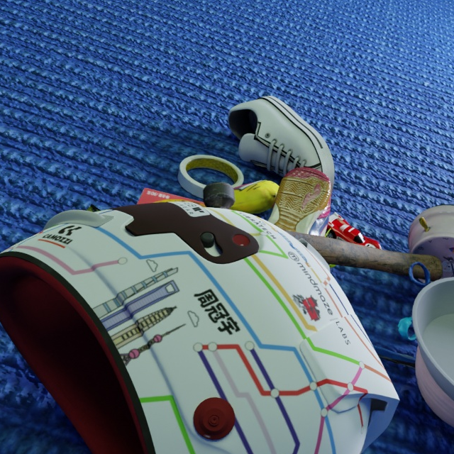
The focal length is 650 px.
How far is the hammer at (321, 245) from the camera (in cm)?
75.5
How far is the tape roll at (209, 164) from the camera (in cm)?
94.3
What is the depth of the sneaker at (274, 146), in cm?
100.0
